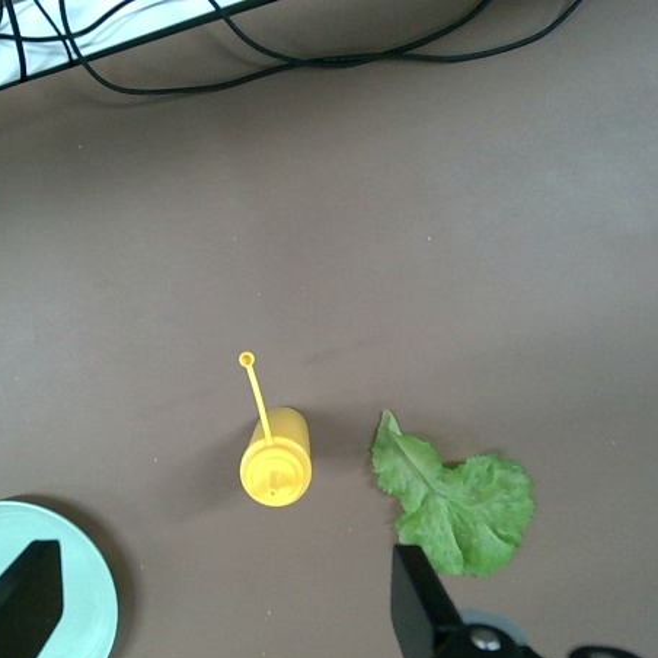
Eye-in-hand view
> how much further forward from the jaw tips to the green lettuce leaf
Tell me briefly.
About 31.8 cm along the axis.
> How far forward is the yellow squeeze bottle, measured from the fingertips along where the gripper points? Tell me briefly.
19.5 cm ahead.
> do i go right to grab the green lettuce leaf?
yep
> Relative to the hand, does the yellow squeeze bottle fall on the left or right? Tell me briefly.
Confirmed: right.
